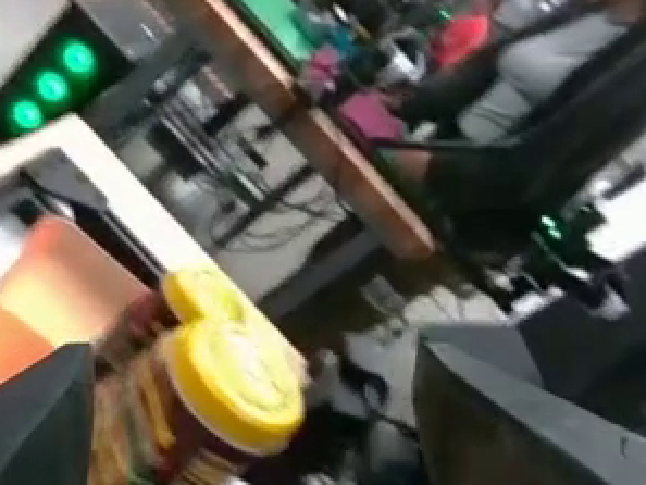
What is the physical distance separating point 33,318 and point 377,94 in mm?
1223

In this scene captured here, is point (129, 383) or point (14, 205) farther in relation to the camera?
point (14, 205)

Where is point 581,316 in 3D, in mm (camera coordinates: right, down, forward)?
(529, 156, 1581)

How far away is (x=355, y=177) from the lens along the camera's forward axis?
1.479 meters

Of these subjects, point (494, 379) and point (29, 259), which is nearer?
point (494, 379)

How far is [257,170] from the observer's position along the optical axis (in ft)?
9.430

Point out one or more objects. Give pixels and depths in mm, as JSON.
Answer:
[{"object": "held jar", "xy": [227, 392], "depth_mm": 231}]

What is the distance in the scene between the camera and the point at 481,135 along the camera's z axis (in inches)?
60.98

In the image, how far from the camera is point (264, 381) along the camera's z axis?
0.252m

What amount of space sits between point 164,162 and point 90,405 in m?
2.513

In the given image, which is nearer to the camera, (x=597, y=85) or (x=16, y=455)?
(x=16, y=455)

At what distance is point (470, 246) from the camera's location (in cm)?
168.3

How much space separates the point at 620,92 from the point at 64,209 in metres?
1.050

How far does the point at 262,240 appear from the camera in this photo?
2.749 meters

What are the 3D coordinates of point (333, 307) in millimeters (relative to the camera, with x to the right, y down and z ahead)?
(20, 167, 1828)

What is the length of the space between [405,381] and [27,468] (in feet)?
0.822

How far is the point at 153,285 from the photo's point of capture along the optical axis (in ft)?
1.679

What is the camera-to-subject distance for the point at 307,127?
4.773 feet
